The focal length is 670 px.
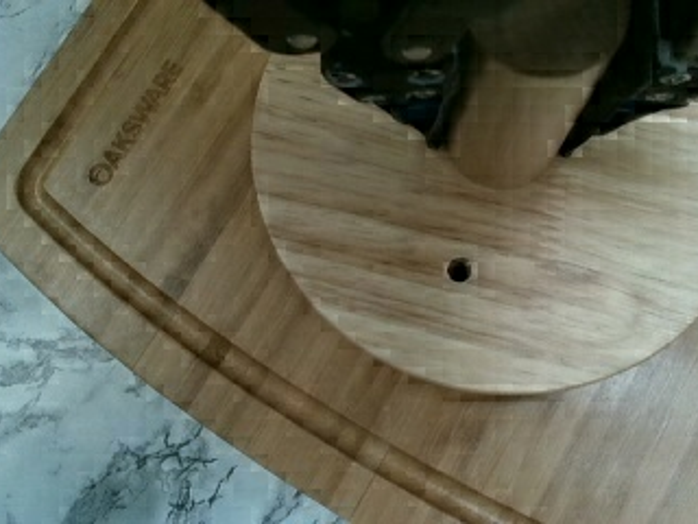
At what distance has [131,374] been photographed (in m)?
0.233

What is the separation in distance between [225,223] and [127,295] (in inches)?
1.52

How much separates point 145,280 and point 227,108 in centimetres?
6.3

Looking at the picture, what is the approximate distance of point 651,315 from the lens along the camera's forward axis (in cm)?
17.4

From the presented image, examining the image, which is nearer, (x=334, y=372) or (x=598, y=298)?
(x=598, y=298)

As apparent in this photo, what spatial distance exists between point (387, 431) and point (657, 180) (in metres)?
0.104

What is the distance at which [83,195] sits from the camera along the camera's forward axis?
227 millimetres

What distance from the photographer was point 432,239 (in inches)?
7.24

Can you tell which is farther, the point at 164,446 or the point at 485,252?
the point at 164,446

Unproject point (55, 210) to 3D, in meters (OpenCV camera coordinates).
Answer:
(-0.097, -0.017, 0.228)

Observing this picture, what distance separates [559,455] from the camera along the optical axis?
19.3 cm

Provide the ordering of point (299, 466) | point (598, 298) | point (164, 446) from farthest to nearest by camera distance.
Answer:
point (164, 446) > point (299, 466) > point (598, 298)

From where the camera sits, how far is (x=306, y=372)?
206mm

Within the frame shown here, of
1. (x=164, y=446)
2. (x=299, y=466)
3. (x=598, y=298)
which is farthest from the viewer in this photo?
(x=164, y=446)

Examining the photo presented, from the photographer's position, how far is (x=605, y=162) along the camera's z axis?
0.599 ft

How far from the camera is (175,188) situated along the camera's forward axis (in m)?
0.223

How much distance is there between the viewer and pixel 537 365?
0.175 metres

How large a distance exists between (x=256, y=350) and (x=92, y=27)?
0.130 m

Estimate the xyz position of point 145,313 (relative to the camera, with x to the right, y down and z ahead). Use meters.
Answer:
(-0.064, 0.016, 0.216)

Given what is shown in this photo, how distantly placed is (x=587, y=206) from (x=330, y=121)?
2.98 inches

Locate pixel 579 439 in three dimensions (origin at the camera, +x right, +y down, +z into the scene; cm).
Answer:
(6.7, 5.1, 19.3)

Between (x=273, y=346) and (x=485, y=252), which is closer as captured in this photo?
(x=485, y=252)

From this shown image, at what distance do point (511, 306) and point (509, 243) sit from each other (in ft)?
0.057
